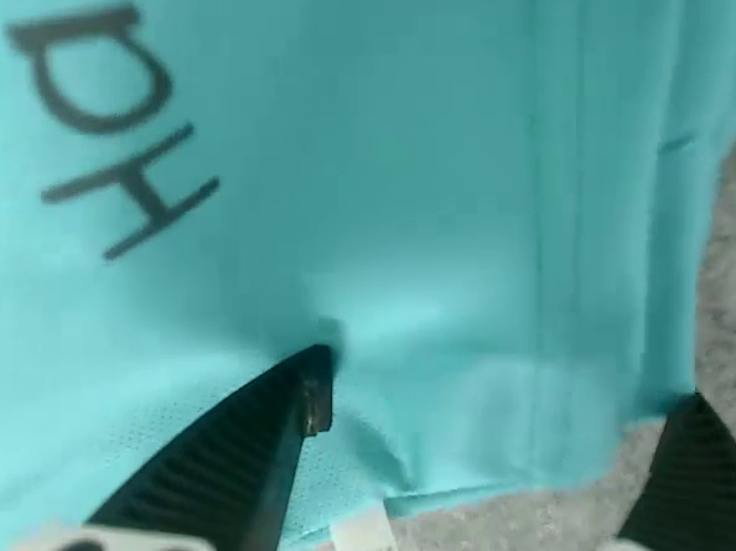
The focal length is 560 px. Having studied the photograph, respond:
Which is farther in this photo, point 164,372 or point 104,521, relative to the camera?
point 164,372

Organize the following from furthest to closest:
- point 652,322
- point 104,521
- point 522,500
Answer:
point 522,500
point 652,322
point 104,521

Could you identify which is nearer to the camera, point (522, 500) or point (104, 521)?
point (104, 521)

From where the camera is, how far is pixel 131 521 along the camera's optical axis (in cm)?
8.1

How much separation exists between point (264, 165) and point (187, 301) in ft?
0.124

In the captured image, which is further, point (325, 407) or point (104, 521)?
point (325, 407)

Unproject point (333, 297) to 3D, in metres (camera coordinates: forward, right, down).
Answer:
(0.125, -0.008, 0.005)

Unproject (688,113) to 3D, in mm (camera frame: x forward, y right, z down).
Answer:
(98, 56, -28)

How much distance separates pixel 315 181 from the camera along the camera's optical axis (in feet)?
0.367

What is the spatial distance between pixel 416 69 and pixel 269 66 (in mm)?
26

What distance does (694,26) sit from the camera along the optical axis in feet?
0.297

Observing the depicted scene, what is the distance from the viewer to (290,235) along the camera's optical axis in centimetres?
11.9

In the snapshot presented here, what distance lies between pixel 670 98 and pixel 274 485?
0.313 feet

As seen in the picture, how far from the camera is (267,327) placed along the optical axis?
129 mm

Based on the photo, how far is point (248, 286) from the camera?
0.411ft

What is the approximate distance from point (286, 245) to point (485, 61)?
5.4 cm

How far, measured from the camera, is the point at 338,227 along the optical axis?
0.382 ft

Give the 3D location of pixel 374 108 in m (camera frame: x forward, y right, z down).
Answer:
(0.103, 0.001, -0.031)

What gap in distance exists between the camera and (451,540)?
18.1 centimetres

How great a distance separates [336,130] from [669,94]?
0.193 ft

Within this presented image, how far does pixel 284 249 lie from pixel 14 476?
3.97 inches

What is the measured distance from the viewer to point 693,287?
0.121m

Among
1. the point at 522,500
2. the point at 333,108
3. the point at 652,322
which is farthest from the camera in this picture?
the point at 522,500
